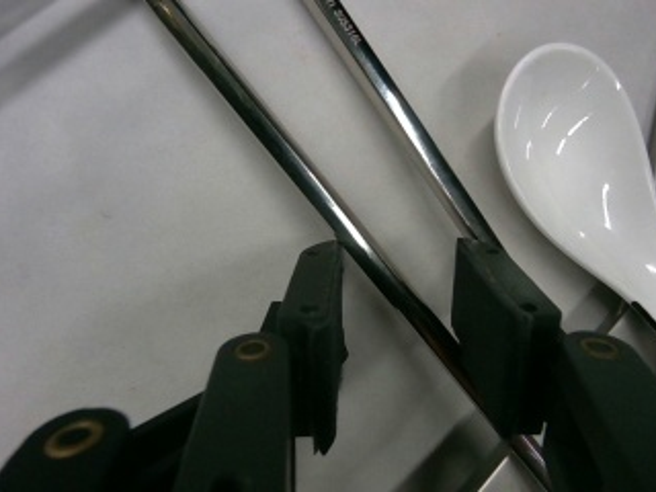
How much distance separates the camera from the spoon at column 583, row 162? A rough figure will do. -> 12 centimetres
Could you estimate how far pixel column 642, row 300 is from the camera? A rough figure will do. -> 11 centimetres
6 centimetres — is pixel column 19, row 167 closer than that to the camera? -> no
For the log: distance between the spoon at column 583, row 162 and pixel column 642, row 300? A rough figure will do. -> 4 centimetres
Say the depth of pixel column 435, row 111. A rough figure will do. -> 12 centimetres
Tell me the distance from the viewpoint to pixel column 359, row 185. A rough figure will do. -> 12 centimetres
Find the distance between pixel column 562, row 39 and the camera. A rough figure will do. -> 13 centimetres
